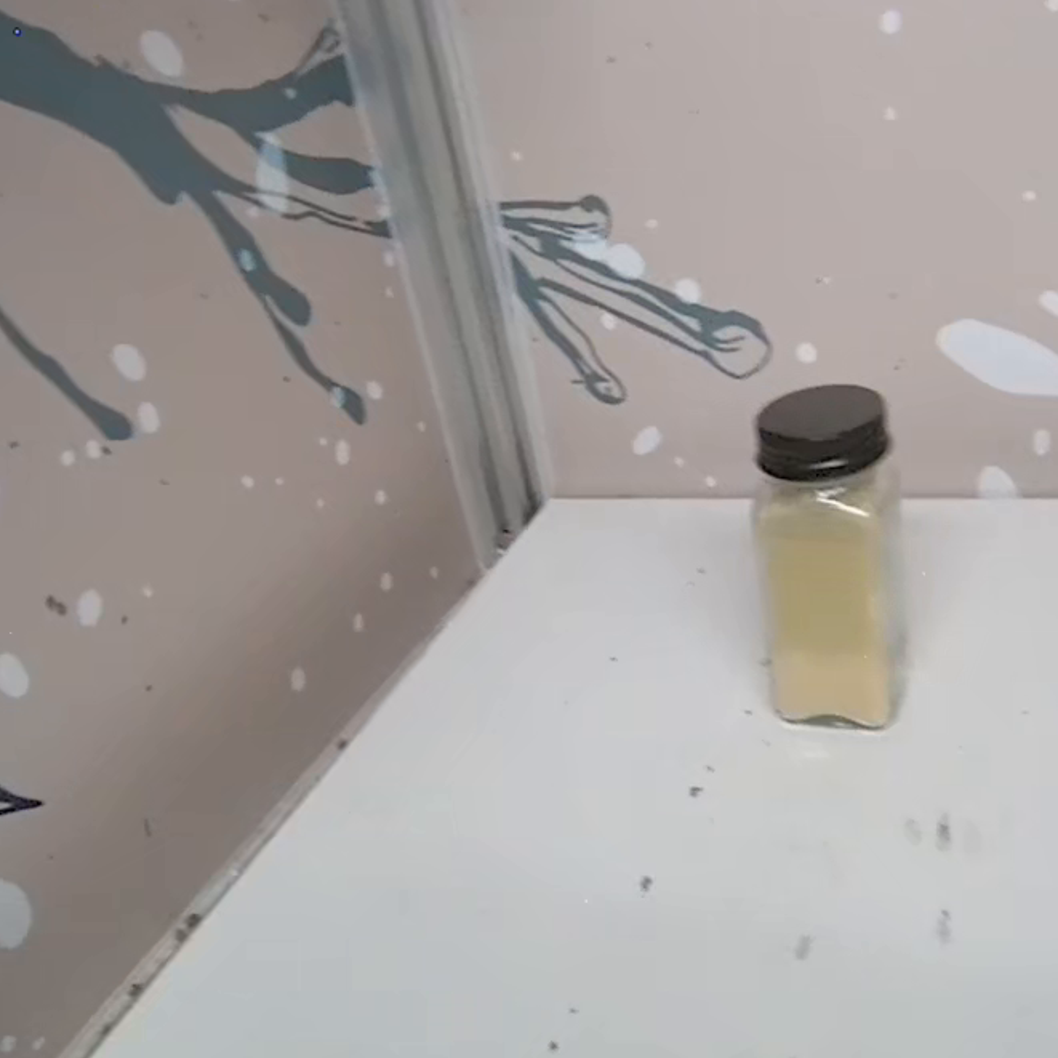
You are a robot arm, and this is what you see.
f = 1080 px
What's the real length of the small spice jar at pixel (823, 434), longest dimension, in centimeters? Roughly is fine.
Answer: Approx. 11 cm.
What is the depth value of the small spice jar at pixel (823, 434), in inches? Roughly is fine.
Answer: Approx. 13 in.
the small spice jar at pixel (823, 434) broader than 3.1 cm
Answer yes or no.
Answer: Yes.
